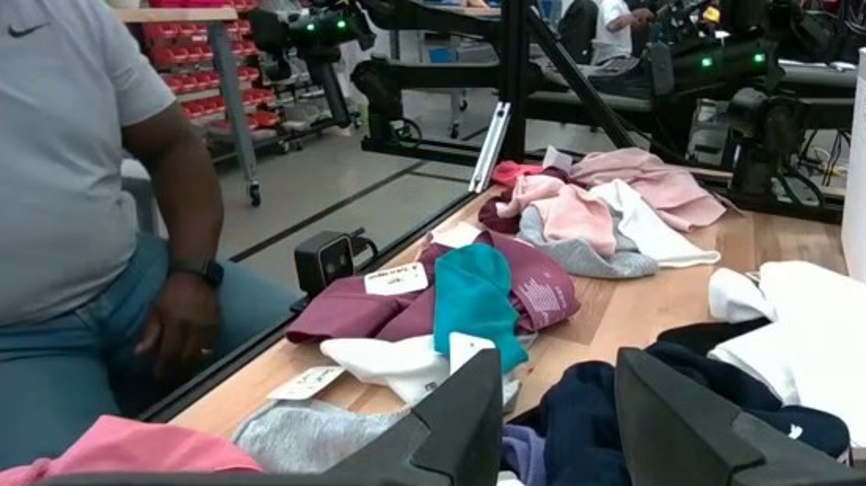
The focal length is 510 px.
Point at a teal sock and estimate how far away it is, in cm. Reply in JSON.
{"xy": [474, 311], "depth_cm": 38.3}
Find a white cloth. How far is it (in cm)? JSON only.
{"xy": [662, 243], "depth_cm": 57.1}
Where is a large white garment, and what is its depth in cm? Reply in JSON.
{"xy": [851, 353], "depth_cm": 31.7}
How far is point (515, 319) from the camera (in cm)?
39.9
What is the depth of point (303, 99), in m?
3.793
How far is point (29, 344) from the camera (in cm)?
68.0
